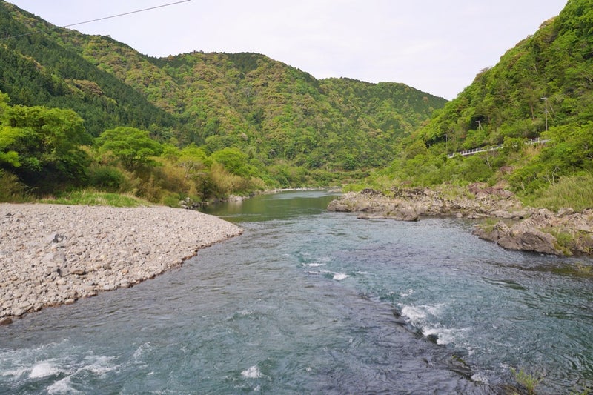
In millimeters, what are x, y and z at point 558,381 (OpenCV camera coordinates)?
(4875, 3420, 6355)

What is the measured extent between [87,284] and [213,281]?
13.9ft

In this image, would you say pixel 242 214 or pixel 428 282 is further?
pixel 242 214

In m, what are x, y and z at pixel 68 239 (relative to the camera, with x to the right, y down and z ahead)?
(-10.27, 1.87, 15.40)

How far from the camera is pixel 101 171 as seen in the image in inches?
1264

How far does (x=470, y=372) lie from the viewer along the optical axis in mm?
6754

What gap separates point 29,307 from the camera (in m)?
9.81

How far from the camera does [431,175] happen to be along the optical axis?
55.4 metres

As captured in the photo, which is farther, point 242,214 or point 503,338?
point 242,214

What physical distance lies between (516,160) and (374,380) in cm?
4565

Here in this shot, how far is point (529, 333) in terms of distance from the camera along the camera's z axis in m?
8.27

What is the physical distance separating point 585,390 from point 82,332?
1078 cm

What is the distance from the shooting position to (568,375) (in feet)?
21.4

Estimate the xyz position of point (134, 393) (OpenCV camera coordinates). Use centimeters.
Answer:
(-295, 357, 623)

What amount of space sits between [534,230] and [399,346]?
13578mm

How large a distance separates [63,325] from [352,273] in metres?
9.89

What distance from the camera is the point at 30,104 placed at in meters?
55.6

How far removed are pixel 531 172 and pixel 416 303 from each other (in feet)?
94.4

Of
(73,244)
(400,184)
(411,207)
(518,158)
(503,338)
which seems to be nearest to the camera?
(503,338)

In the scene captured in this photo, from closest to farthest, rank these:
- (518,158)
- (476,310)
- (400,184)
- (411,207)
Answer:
1. (476,310)
2. (411,207)
3. (518,158)
4. (400,184)

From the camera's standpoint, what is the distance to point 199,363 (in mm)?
7238

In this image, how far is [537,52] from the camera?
227ft

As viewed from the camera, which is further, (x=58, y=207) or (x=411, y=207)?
(x=411, y=207)
